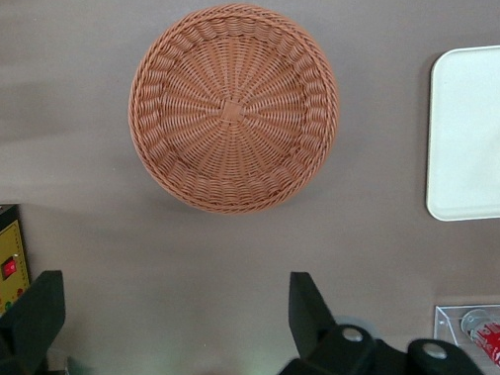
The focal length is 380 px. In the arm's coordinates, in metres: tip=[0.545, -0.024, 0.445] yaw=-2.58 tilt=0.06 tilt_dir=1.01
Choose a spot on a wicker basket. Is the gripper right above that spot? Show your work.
Wicker basket: at (232, 105)
Spot straight below the gripper: (213, 134)
Gap right in the picture ≈ 0.030 m
Gap up in the picture ≈ 0.045 m
Picture right, in the arm's axes = (cos(yaw), sin(yaw)) = (cos(-2.58), sin(-2.58)) = (-0.846, -0.533)
Picture up, in the arm's axes = (-sin(yaw), cos(yaw)) = (0.533, -0.846)
Move = gap right × picture right + gap up × picture up = 0.030 × (-0.846, -0.533) + 0.045 × (0.533, -0.846) = (-0.001, -0.054) m
Target = tip + move = (0.545, -0.024) + (-0.001, -0.054) = (0.544, -0.078) m
Distance to move = √((-0.001)² + (-0.054)²) = 0.054 m
Lined up (within 0.02 m)? 0.054 ≥ 0.02, so no
